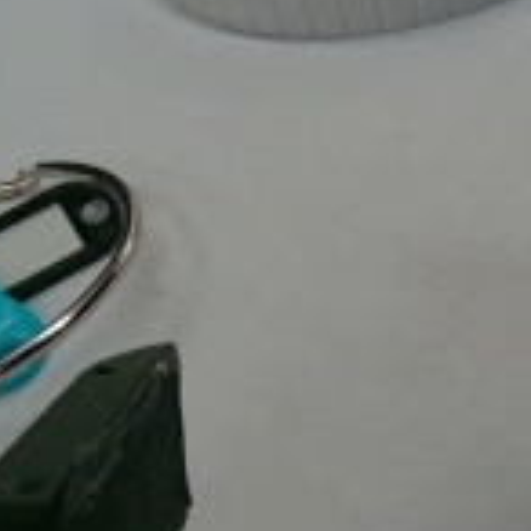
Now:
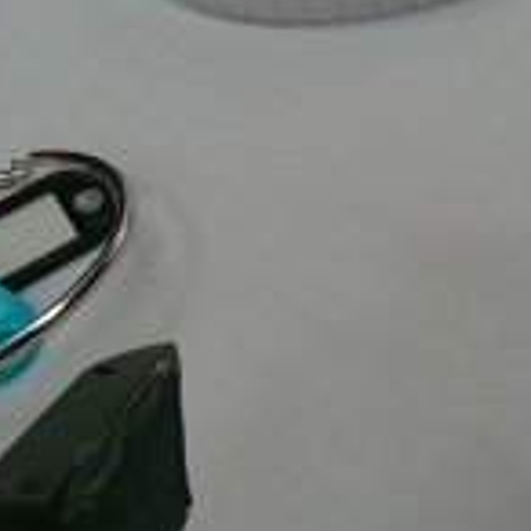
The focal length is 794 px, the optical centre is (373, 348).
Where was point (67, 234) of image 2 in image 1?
[73, 245]
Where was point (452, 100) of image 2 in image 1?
[455, 114]
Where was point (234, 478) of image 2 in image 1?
[238, 488]
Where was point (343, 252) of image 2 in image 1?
[347, 265]
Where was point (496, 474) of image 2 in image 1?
[497, 486]
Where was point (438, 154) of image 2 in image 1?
[440, 168]
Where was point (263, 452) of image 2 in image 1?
[267, 463]
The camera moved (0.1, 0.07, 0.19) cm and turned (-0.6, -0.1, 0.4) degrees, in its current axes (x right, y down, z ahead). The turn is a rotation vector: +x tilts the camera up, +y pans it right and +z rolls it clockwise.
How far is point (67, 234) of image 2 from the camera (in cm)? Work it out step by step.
In image 1: (73, 245)
Lens distortion: small
With the camera's turn undone = (73, 245) rotated by (0.6, 0.1, -0.4) degrees = (73, 239)
Parallax in x = 73 − 67 = 6 px, too small to triangulate
Estimated depth ≈ 19.1 cm
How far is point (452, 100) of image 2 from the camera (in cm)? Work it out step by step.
In image 1: (455, 114)
Lens distortion: small
With the camera's turn undone = (455, 114) rotated by (0.6, 0.1, -0.4) degrees = (455, 104)
Parallax in y = 104 − 100 = 4 px, too small to triangulate
Estimated depth ≈ 19.9 cm
